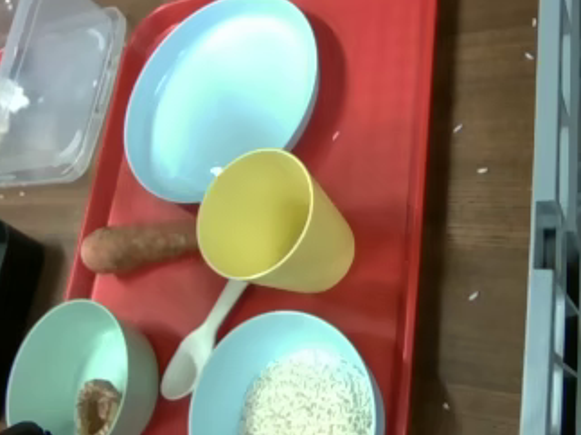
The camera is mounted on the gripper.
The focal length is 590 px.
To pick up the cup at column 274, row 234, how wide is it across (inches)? 3.0 inches
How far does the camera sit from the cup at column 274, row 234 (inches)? 14.7 inches
